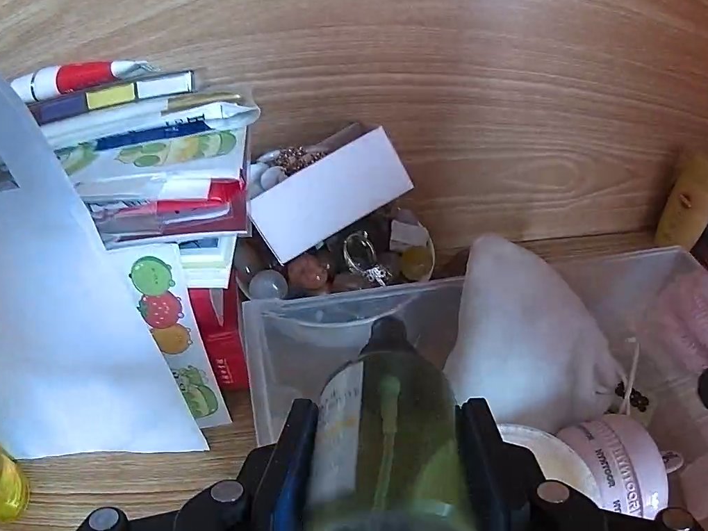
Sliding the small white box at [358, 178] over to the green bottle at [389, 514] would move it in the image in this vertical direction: down.
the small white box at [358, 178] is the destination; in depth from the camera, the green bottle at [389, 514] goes farther
